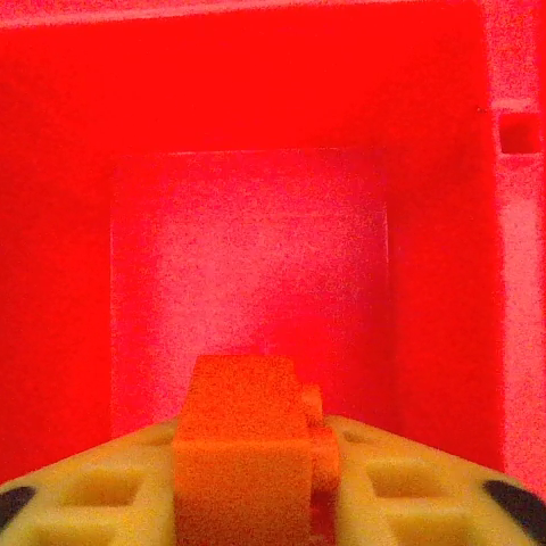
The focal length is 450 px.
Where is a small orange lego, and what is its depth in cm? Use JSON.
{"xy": [233, 438], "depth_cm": 6.4}
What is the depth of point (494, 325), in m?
0.078
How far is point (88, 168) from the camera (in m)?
0.140
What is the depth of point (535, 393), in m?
0.074
